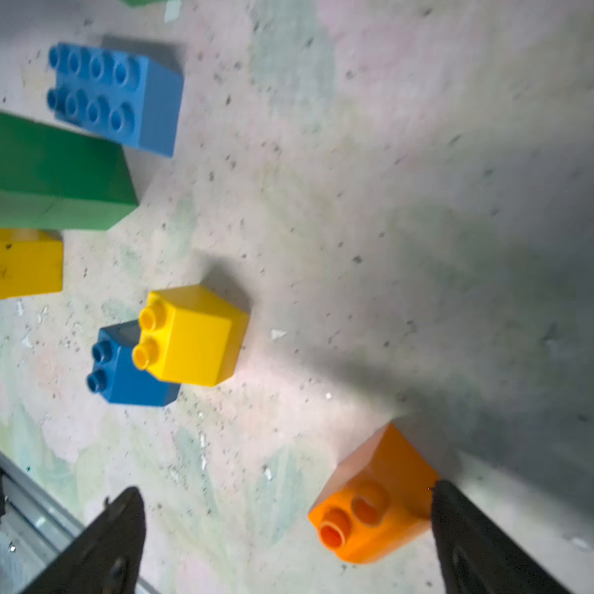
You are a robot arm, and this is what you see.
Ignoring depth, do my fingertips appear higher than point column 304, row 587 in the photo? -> yes
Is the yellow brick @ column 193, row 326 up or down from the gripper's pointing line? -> up
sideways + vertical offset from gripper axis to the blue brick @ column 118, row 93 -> left 0.070 m; up 0.100 m
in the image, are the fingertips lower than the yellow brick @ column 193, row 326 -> yes
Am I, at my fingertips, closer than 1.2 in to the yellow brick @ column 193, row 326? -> no
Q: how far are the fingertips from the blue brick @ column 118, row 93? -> about 0.158 m
